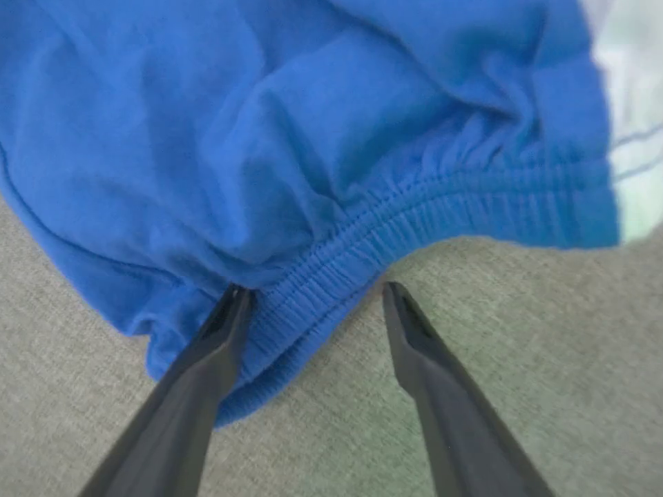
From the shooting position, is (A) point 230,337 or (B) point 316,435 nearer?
(A) point 230,337

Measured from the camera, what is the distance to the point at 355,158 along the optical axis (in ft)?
0.316

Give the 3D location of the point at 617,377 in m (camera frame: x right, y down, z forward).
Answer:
(0.094, 0.043, 0.113)

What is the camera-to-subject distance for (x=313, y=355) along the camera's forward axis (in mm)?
113

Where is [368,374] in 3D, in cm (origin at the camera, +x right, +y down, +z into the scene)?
(1.2, 4.1, 11.3)

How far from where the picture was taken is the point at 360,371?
0.113 metres

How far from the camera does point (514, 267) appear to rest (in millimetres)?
114

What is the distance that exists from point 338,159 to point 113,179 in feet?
0.215

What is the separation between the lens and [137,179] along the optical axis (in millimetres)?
96

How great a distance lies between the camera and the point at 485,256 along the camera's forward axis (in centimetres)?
11.4

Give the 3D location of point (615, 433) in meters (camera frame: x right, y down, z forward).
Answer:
(0.094, 0.061, 0.112)

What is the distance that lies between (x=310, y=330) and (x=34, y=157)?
0.332ft

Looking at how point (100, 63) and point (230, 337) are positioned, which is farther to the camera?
point (100, 63)

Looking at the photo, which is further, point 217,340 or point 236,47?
point 236,47

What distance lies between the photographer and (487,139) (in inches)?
3.66

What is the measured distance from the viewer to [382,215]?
3.86 inches

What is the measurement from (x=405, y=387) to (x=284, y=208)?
0.057 m

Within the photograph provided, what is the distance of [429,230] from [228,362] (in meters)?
0.065

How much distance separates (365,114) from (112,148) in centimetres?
7.4

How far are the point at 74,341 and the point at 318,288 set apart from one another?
0.089 m

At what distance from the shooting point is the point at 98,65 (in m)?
0.104
